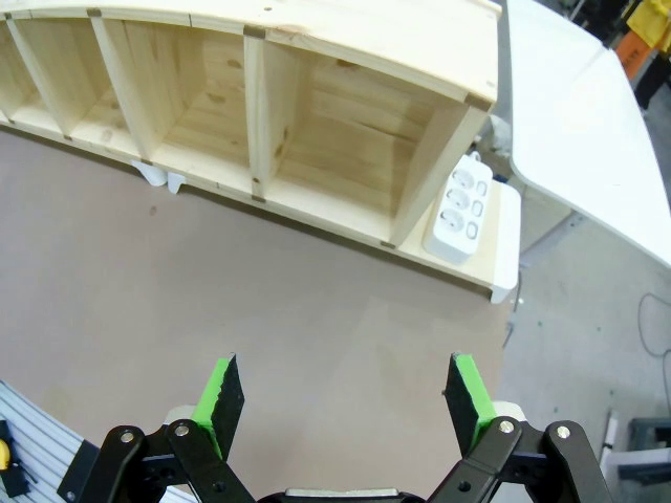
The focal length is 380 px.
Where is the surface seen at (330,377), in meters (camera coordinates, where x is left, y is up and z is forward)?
(0.007, -0.158, 0.495)

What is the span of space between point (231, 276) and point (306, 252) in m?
0.117

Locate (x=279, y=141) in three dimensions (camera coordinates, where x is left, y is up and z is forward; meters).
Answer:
(0.074, 0.154, 0.476)

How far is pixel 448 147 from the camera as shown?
32.8cm

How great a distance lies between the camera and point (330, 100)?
54.2cm

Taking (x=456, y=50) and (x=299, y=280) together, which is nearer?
(x=456, y=50)

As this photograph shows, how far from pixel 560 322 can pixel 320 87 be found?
64.88 inches

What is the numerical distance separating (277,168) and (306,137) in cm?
8.0

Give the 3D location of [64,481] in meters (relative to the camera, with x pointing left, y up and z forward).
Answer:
(0.476, -0.388, 0.457)

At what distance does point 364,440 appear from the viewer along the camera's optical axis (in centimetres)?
46.8

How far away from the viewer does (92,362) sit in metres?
0.443

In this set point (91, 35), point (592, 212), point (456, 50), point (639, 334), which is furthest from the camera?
point (639, 334)

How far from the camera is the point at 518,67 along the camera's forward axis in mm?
918

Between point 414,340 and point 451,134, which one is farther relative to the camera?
point 414,340

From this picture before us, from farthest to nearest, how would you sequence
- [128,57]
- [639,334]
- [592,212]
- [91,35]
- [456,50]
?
[639,334], [592,212], [91,35], [128,57], [456,50]

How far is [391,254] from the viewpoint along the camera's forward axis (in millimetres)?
581

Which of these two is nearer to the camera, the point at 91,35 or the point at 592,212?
the point at 91,35

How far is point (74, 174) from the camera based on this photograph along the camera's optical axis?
21.74 inches

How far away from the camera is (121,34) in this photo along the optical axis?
12.57 inches

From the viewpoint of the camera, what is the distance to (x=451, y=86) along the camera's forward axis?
27.0 cm

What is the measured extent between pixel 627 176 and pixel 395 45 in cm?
95.4

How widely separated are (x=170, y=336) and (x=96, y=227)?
0.736ft

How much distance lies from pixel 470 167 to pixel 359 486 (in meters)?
0.500
